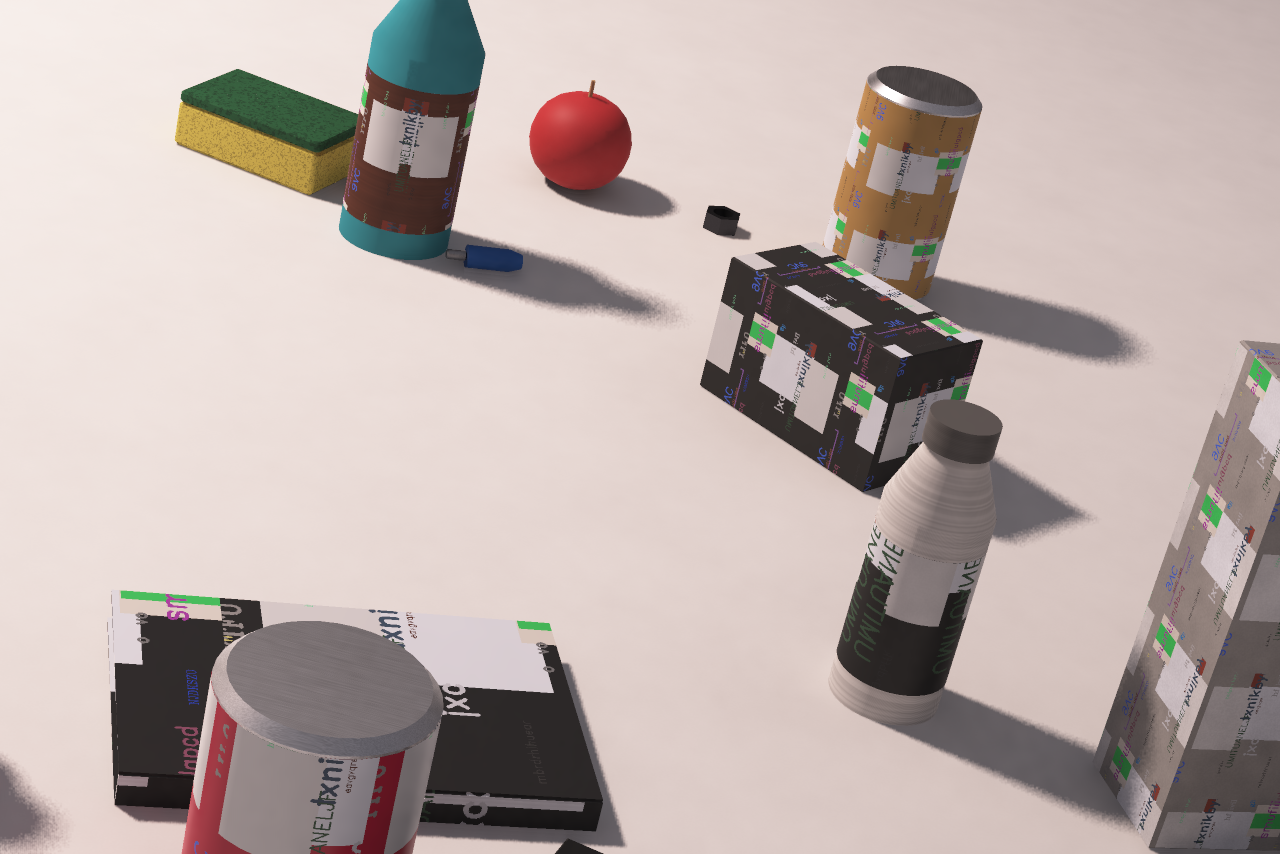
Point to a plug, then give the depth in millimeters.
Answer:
(487, 258), 1406 millimeters

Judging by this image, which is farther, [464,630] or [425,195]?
[425,195]

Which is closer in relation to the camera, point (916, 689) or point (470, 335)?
point (916, 689)

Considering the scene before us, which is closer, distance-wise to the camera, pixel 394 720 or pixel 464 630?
pixel 394 720

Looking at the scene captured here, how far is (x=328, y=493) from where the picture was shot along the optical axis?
1162 millimetres

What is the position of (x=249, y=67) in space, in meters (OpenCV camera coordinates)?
(-0.239, -0.220, 1.608)

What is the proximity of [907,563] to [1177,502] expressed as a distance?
0.328 meters

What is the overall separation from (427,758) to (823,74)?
1082 millimetres

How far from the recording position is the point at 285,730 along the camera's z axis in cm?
80.3

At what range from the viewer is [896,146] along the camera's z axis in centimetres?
144.5

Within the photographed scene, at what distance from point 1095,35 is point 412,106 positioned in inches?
33.96

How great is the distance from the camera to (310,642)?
84.8 cm

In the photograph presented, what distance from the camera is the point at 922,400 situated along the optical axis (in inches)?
50.07

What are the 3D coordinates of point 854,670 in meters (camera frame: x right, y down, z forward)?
(0.089, 0.101, 1.088)

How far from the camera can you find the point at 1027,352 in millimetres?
1473

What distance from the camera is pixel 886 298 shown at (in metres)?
1.304

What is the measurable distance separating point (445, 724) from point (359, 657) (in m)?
0.156

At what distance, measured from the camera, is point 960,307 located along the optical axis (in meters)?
1.510

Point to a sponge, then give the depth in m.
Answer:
(268, 130), 1.447 m
